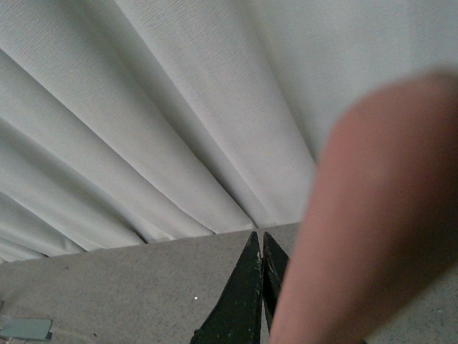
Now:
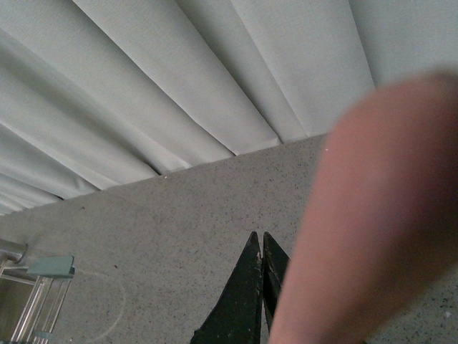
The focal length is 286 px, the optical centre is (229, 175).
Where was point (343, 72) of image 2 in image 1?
[303, 185]
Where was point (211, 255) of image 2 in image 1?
[187, 331]
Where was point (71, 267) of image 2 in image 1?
[49, 332]
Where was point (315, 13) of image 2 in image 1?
[278, 150]
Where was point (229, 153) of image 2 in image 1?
[209, 232]
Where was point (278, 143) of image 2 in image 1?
[252, 227]
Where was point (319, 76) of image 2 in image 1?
[284, 187]
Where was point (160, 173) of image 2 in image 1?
[146, 242]
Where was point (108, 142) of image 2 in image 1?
[100, 213]
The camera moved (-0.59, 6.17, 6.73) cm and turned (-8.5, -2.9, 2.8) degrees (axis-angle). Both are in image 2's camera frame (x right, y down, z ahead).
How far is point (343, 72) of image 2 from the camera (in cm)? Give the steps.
In image 1: (303, 185)
Lens distortion: small
With the camera's turn undone = (303, 185) rotated by (8.5, 2.9, -2.8) degrees = (319, 138)
Shift in y = 138 − 72 = 66 px
Pixels from centre = 138 − 175 = -37 px
Depth = (focal length × move down − pixels from centre × move ahead) / shift = (286 × 6.17 − (-37) × 6.73) / 66 = (1764.62 − (-249.01)) / 66 = 2013.63 / 66 = 30.5 cm
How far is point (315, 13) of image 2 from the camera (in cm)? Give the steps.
In image 1: (278, 150)
Lens distortion: small
With the camera's turn undone = (278, 150) rotated by (8.5, 2.9, -2.8) degrees = (292, 103)
Shift in y = 103 − 13 = 90 px
Pixels from centre = 103 − 175 = -72 px
Depth = (focal length × move down − pixels from centre × move ahead) / shift = (286 × 6.17 − (-72) × 6.73) / 90 = (1764.62 − (-484.56)) / 90 = 2249.18 / 90 = 25.0 cm
